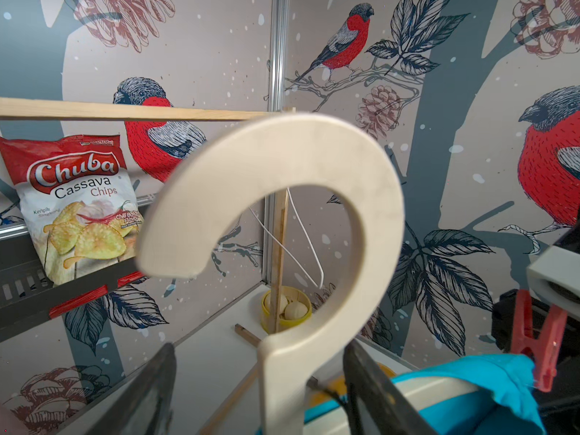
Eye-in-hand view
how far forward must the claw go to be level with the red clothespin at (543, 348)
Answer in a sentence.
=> Measured along the approach axis, the fingertips are short of the red clothespin at (543, 348) by 4.5 centimetres.
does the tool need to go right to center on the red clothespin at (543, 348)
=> Yes
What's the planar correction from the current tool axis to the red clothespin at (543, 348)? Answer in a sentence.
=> To line the gripper up with the red clothespin at (543, 348) in its own frame, it should move 19.2 centimetres right and 6.1 centimetres down.
